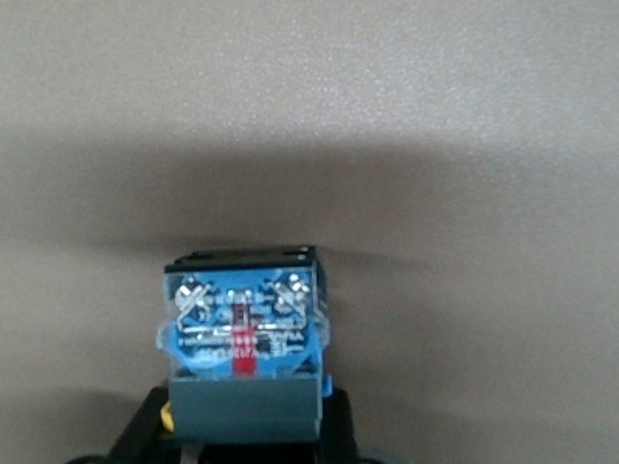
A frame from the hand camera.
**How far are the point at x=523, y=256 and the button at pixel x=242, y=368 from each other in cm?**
7.5 cm

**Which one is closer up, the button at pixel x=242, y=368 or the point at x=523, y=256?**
The button at pixel x=242, y=368

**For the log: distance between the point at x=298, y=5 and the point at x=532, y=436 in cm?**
12.4 cm

